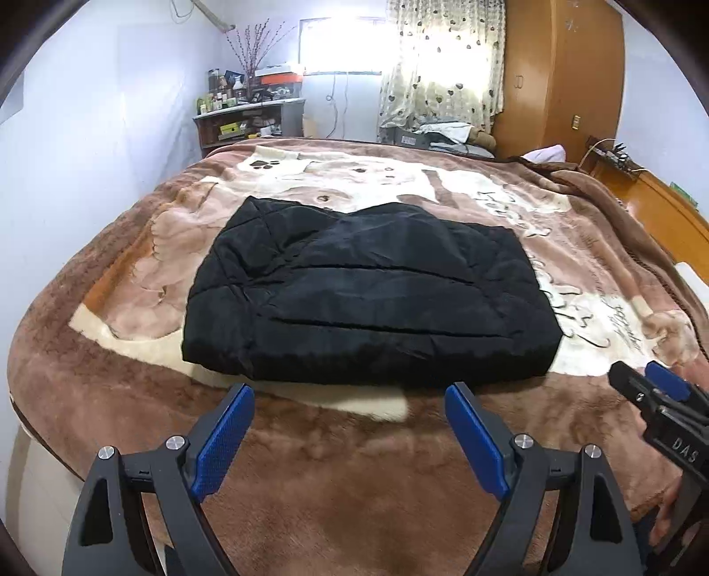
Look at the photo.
Query: depth from camera for point (404, 408)
Result: Approx. 11.9 inches.
Query: depth from camera for the brown plush blanket at (337, 479)
Result: Approx. 9.1 inches.
Query: Is the cluttered wooden shelf at (248, 122) nearer to the camera than point (530, 356), or the other way round?
Result: Point (530, 356).
Query: I need the actual distance from the brown plush blanket at (337, 479) to the cluttered wooden shelf at (248, 122), not the on-screen one.
Result: Approx. 85.0 inches.
Query: Which has more distance from the camera: point (484, 123) or point (320, 123)?
Result: Point (320, 123).
Query: Which would the camera see as farther away: point (162, 171) or point (528, 416)?
Result: Point (162, 171).
Query: Tell me the distance from the camera to point (270, 352).
Result: Approx. 11.2 inches.
